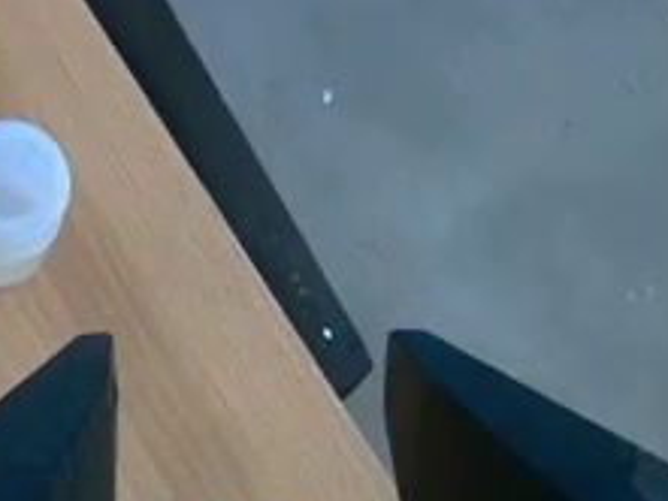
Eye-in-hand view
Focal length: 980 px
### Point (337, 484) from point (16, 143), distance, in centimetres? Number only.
14.7

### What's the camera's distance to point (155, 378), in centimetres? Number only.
29.4

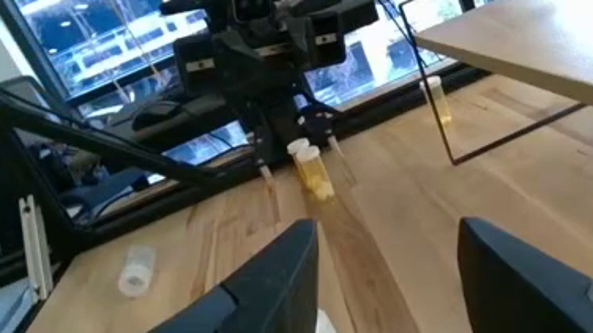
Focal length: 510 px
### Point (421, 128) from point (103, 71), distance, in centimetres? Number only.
330.6

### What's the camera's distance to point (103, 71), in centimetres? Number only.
357.5

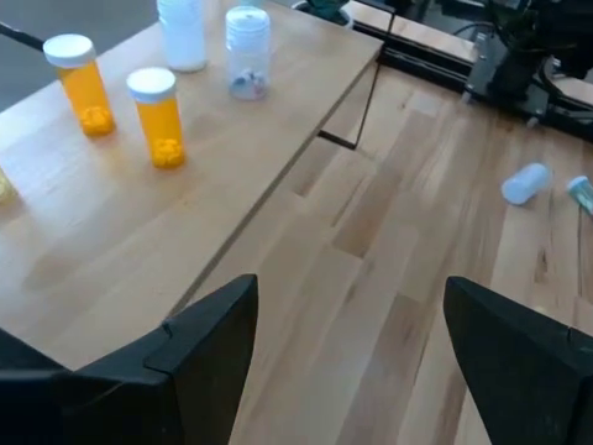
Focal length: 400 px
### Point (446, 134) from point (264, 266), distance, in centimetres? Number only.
33.8

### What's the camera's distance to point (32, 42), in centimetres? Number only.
209.2

